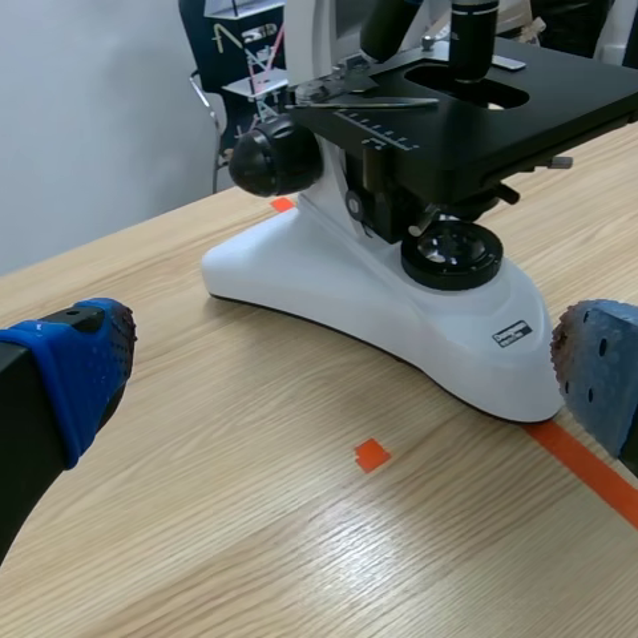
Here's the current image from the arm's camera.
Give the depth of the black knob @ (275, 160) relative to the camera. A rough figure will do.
35cm.
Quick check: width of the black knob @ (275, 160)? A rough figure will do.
6cm.
